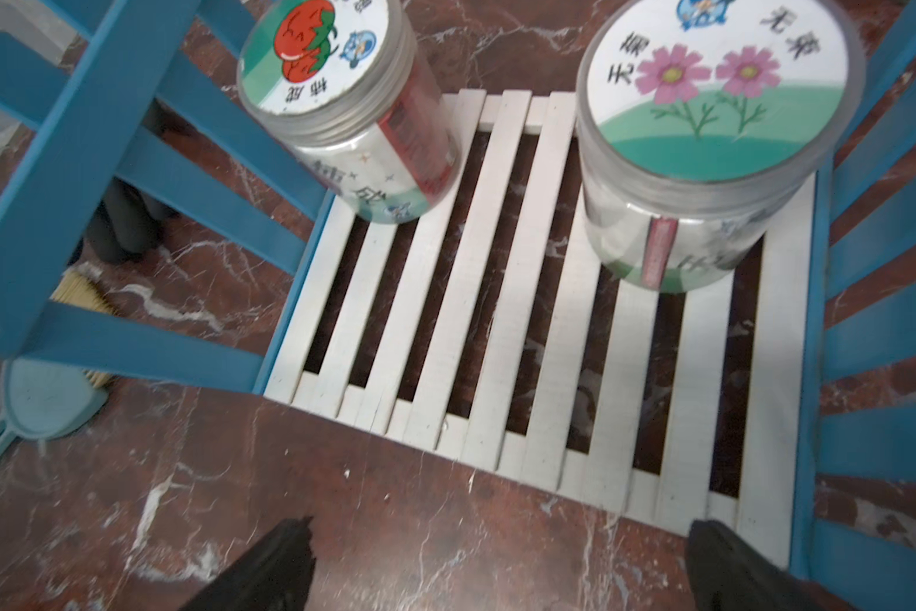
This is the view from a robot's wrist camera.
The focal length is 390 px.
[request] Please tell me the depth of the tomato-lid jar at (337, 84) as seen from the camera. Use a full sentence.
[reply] The z-distance from the camera to the tomato-lid jar at (337, 84) is 16.5 cm.
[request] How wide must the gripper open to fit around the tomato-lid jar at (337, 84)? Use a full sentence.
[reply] From the image, the width of the tomato-lid jar at (337, 84) is estimated at 7.4 cm.
